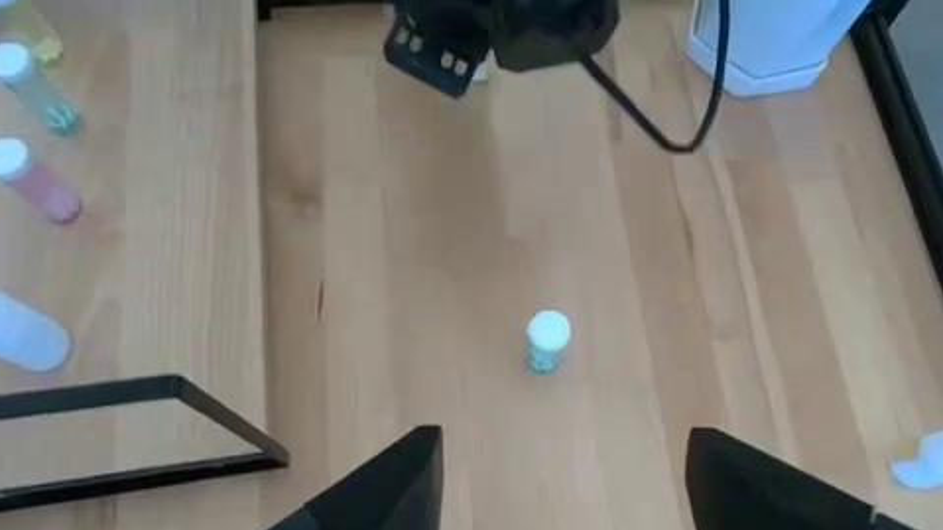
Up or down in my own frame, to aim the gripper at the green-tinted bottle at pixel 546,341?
Down.

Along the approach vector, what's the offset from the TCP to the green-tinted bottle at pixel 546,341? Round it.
29 centimetres.

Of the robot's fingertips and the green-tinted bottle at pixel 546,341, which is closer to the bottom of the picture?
The robot's fingertips.

